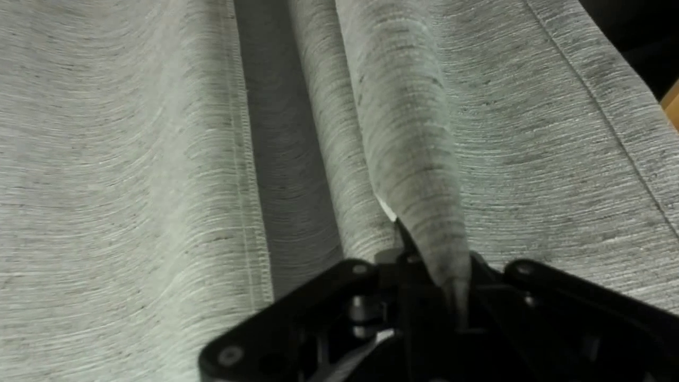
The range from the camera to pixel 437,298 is 10 centimetres.
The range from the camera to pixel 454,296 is 12 centimetres.
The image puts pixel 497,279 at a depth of 12 centimetres.
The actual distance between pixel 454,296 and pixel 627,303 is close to 4 centimetres.
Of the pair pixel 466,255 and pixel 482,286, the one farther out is pixel 466,255.
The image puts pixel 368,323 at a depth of 12 centimetres.
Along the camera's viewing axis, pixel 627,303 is 10 centimetres out.
